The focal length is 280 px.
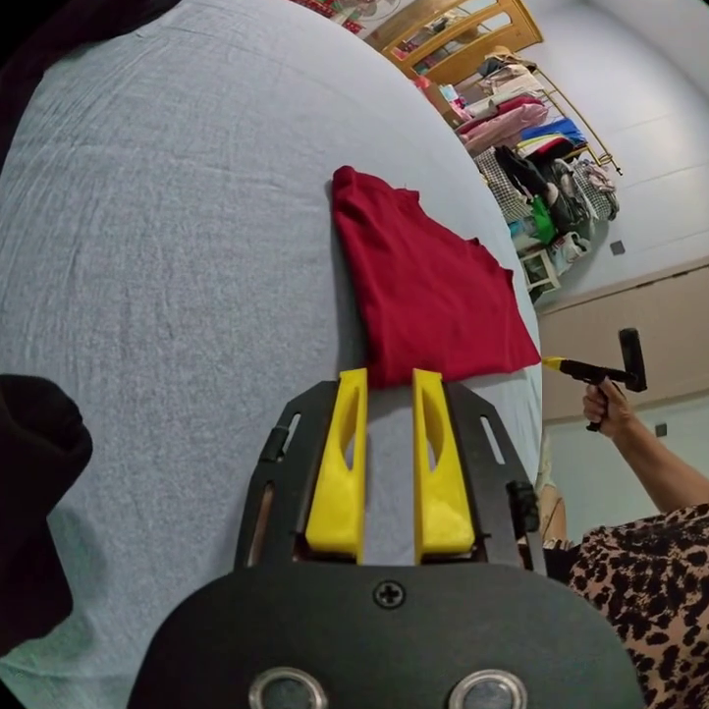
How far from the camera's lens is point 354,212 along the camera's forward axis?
0.219 metres

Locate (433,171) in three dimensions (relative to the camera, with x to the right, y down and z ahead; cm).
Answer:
(12.9, -32.5, 41.8)

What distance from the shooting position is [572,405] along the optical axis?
176.0 cm

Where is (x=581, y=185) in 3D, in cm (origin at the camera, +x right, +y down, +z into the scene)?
(146.8, -119.8, 126.3)

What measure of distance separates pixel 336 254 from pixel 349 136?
19.0 cm

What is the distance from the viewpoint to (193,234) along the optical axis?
0.138m

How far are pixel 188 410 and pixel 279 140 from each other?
8.91 inches

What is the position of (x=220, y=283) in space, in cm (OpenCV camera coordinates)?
(-7.5, -4.0, 14.4)

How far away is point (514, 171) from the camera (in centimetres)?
129.1

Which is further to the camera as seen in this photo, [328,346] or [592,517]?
[592,517]

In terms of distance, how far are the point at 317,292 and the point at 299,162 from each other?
0.128m

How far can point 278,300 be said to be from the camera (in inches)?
6.52

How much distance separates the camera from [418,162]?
0.385 m

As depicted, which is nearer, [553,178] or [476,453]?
[476,453]

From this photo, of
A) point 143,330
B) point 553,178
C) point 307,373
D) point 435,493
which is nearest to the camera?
point 435,493

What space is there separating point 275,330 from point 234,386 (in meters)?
0.041

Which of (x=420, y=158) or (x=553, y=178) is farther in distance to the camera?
(x=553, y=178)

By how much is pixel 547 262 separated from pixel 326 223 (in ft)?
6.880

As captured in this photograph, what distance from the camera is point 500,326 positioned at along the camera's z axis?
36.2 centimetres

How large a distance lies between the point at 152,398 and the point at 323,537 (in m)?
0.100

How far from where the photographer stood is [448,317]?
10.46 inches

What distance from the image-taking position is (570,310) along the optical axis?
5.893 ft

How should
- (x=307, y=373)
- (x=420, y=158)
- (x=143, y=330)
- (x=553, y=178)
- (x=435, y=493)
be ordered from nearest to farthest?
1. (x=435, y=493)
2. (x=143, y=330)
3. (x=307, y=373)
4. (x=420, y=158)
5. (x=553, y=178)
